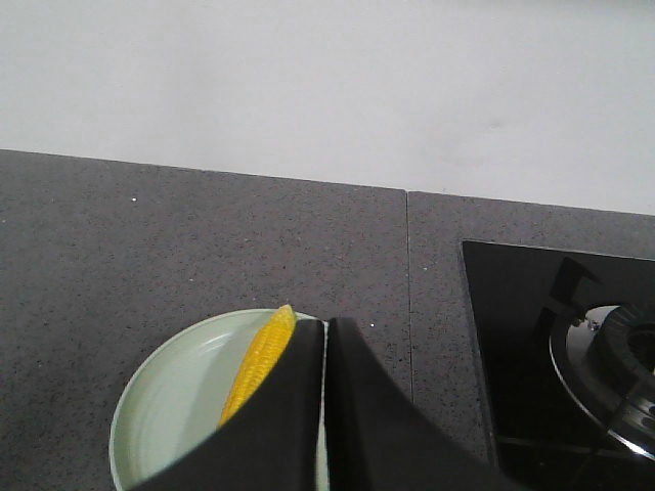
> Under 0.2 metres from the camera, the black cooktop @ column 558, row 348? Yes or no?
No.
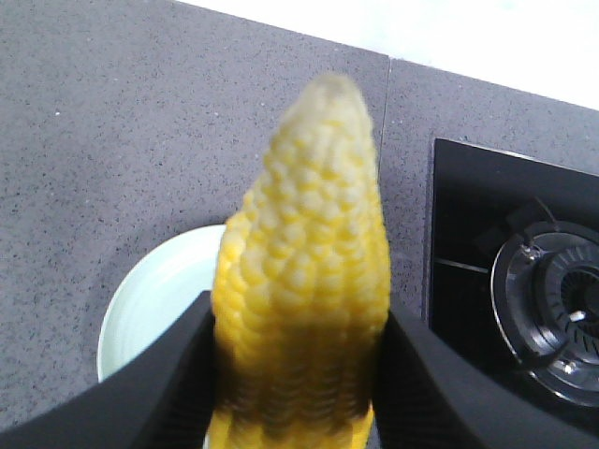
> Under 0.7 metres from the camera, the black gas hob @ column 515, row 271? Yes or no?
Yes.
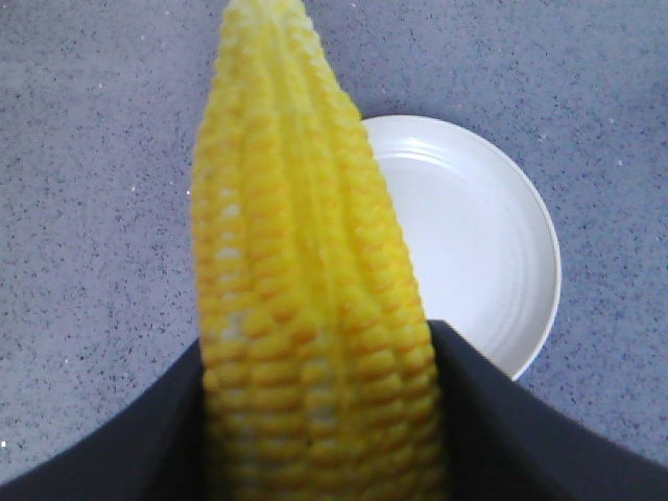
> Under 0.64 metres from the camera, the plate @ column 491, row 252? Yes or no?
Yes.
